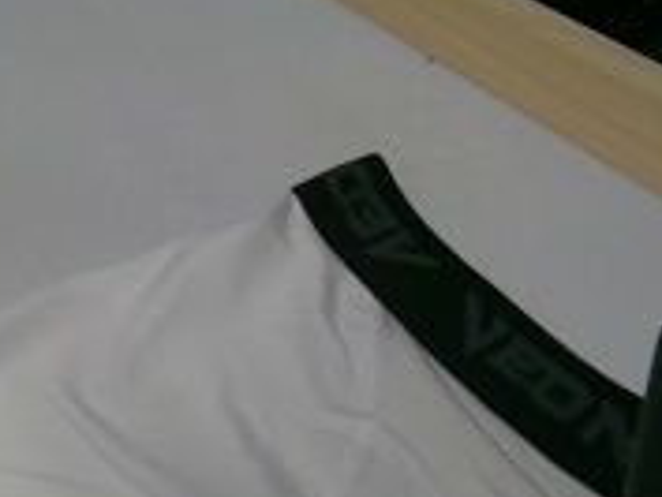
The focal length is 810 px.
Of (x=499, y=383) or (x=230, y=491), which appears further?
(x=499, y=383)

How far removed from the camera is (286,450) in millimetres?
242

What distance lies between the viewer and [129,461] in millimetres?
235

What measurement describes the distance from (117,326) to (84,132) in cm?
10.5

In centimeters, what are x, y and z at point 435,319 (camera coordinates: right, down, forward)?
(3.2, 2.3, 27.7)

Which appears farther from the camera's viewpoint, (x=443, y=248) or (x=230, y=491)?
(x=443, y=248)

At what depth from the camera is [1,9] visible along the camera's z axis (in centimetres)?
39.0

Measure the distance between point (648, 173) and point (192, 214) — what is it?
18.9 cm

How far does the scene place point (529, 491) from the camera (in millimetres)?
240

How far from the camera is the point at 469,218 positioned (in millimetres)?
312

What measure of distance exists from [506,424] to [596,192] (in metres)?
0.111

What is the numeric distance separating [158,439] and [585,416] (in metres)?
0.125

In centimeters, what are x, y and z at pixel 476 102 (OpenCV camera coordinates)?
(5.7, -5.9, 35.7)

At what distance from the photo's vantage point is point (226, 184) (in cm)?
31.7

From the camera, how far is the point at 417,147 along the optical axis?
0.337 meters

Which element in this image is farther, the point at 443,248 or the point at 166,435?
the point at 443,248

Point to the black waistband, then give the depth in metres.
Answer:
(484,341), 0.272 metres

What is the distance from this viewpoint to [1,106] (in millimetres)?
342
